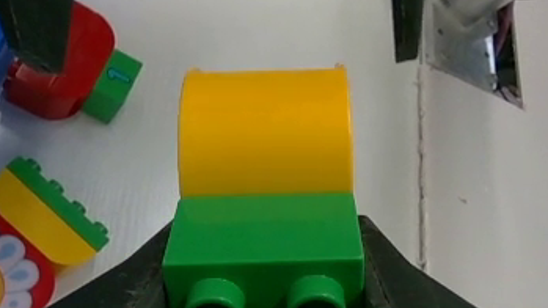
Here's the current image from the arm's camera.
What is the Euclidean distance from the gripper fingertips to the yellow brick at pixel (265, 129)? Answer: About 4.1 centimetres
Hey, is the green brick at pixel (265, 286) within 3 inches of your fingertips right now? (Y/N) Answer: Y
